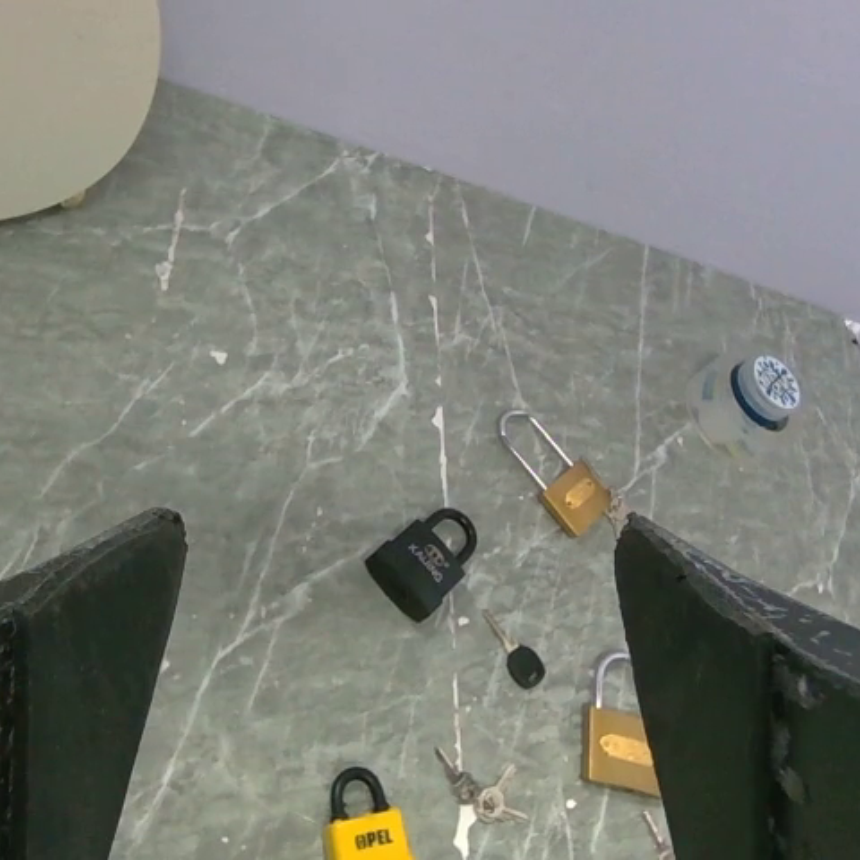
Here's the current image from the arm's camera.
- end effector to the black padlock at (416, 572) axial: 7 in
